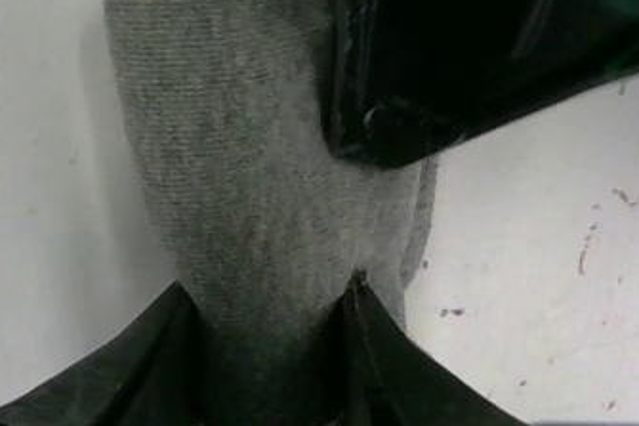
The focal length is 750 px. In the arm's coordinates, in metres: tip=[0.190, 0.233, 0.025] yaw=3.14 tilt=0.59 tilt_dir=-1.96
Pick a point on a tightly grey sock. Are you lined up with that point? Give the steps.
Tightly grey sock: pixel (267, 222)
Where the gripper would land: (270, 292)
Error right in the image ≈ -0.005 m
Error up in the image ≈ 0.024 m
Image right, in the arm's axes = (cos(yaw), sin(yaw)) = (cos(3.14), sin(3.14)) = (-1.000, 0.002)
Image up, in the arm's axes = (-sin(yaw), cos(yaw)) = (-0.002, -1.000)
Move = error right × image right + error up × image up = -0.005 × (-1.000, 0.002) + 0.024 × (-0.002, -1.000) = (0.005, -0.024) m
New position = tip + move = (0.190, 0.233) + (0.005, -0.024) = (0.195, 0.209) m
Length of the move = √(0.005² + (-0.024)²) = 0.025 m
Lined up (within 0.02 m)? 0.025 ≥ 0.02, so no
